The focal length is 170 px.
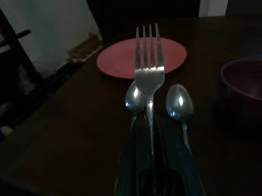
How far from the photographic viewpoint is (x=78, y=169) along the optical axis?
0.661ft

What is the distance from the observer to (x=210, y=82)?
0.308 meters

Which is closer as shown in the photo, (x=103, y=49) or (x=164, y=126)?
(x=164, y=126)

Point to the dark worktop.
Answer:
[73, 134]

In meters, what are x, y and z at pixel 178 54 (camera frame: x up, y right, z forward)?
(0.096, 0.111, 0.393)

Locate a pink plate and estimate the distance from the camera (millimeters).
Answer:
(119,59), 434 millimeters

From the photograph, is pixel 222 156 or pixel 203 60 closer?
pixel 222 156

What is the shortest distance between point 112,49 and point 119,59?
4.5 centimetres

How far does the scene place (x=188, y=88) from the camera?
29.8 cm

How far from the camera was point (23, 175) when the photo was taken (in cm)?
20.4

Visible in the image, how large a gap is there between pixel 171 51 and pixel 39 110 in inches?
12.72

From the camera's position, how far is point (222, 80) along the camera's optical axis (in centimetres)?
21.6

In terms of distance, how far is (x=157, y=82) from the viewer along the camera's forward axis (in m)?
0.122

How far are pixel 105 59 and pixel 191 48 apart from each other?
22.3cm

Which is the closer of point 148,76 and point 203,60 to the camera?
point 148,76

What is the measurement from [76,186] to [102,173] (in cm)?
3.2

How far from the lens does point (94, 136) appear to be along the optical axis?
9.47 inches

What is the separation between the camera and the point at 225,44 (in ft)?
1.405

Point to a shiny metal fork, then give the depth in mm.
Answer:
[149, 69], 130 mm

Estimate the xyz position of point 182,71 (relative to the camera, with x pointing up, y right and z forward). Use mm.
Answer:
(51, 107, 345)
